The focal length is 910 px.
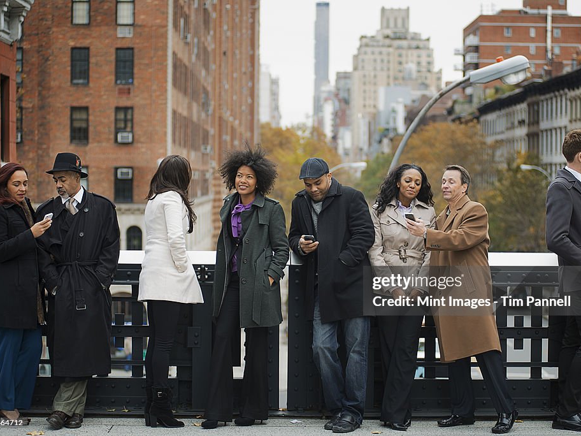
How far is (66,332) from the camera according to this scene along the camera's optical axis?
292 inches

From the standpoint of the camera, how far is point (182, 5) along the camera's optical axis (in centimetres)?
4834

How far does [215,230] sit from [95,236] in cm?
6793

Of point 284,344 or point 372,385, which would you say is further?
point 284,344

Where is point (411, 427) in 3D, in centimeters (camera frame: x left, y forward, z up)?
(-103, 767, -177)

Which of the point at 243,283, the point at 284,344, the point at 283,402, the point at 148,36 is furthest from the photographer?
the point at 148,36

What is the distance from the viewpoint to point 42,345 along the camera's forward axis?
805cm

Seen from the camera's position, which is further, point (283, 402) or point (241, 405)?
point (283, 402)

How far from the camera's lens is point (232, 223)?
7.59 meters

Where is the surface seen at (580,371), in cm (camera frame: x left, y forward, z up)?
(-240, 747, -127)

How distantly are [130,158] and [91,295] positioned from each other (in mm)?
38023

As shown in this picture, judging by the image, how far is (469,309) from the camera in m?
7.50

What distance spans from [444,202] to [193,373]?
5831 cm

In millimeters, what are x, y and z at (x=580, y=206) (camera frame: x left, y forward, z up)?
(-2413, 7516, 98)

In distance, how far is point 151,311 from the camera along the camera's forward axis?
298 inches

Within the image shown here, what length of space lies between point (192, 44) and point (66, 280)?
46.9 meters

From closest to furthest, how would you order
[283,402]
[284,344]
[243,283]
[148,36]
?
1. [243,283]
2. [283,402]
3. [284,344]
4. [148,36]

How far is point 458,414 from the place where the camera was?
304 inches

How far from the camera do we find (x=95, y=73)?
4447 centimetres

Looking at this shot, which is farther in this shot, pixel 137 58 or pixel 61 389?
pixel 137 58

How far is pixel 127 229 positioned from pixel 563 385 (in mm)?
37978

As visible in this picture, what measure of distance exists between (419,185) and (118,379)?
3124mm

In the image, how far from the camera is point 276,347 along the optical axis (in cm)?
806
